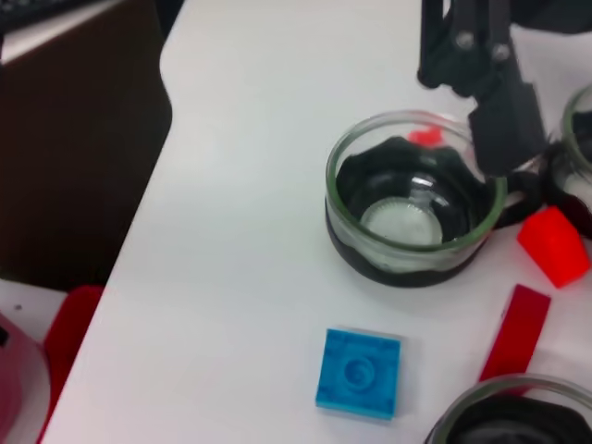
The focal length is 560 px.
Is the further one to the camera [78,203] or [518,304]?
[78,203]

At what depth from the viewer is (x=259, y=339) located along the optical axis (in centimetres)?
25.0

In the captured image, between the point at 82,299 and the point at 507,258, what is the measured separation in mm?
592

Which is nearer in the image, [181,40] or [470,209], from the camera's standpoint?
[470,209]

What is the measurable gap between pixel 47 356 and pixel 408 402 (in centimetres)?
57.8

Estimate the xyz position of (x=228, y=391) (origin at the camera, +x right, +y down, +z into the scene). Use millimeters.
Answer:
(-31, 71, 238)

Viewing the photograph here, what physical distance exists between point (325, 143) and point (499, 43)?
0.490 feet

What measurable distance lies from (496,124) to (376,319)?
109 millimetres

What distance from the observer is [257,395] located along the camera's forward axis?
0.24 m

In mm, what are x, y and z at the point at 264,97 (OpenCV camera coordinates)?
(-22, -76, 332)

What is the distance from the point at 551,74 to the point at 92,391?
29.7 centimetres

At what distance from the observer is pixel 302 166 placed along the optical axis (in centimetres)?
30.3

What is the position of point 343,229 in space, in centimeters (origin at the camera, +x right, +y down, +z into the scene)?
(1.8, 0.2, 23.8)

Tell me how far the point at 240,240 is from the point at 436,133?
0.11m

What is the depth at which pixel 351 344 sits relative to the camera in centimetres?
23.9

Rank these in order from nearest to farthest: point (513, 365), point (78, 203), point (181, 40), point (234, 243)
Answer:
1. point (513, 365)
2. point (234, 243)
3. point (181, 40)
4. point (78, 203)

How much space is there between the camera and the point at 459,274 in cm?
26.5

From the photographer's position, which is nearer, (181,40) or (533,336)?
(533,336)

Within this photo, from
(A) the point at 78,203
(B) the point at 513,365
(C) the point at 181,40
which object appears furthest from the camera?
(A) the point at 78,203

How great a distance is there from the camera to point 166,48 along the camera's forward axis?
1.175 ft

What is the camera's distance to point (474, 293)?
0.851 ft

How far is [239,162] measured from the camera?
0.31 metres

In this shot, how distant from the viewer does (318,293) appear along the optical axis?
261 mm
